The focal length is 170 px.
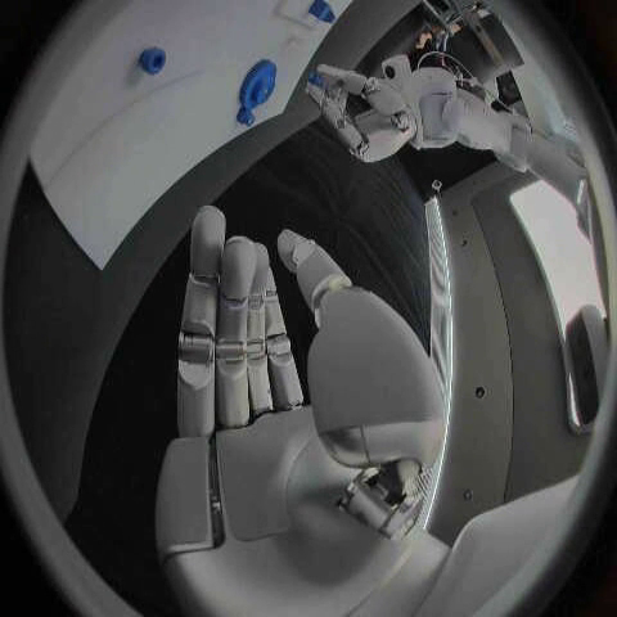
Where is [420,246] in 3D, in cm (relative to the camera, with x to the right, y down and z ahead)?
(136.0, -57.1, 167.6)

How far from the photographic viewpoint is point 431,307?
155.0 centimetres

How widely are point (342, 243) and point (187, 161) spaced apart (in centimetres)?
91.6

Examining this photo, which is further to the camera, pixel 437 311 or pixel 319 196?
pixel 437 311

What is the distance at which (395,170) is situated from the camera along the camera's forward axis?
66.73 inches

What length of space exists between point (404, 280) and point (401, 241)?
1.112 feet

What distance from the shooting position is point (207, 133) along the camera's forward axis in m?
0.151

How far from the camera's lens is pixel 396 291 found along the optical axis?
3.922 feet

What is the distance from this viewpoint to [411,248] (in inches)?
59.18

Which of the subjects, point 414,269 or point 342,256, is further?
point 414,269

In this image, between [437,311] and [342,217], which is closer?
[342,217]

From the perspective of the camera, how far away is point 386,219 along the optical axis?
1.317 m

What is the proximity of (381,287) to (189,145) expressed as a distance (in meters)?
1.161

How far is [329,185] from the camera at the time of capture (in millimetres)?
1014

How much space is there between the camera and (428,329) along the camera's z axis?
1.431 m

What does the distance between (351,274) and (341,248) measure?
0.133 meters

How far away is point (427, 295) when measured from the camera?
1.544m

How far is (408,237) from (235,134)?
1778 mm

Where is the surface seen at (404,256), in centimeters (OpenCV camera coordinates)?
(90.8, -37.0, 137.1)

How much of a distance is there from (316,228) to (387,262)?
0.642m

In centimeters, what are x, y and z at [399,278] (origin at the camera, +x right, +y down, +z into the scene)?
(76.8, -19.0, 125.0)
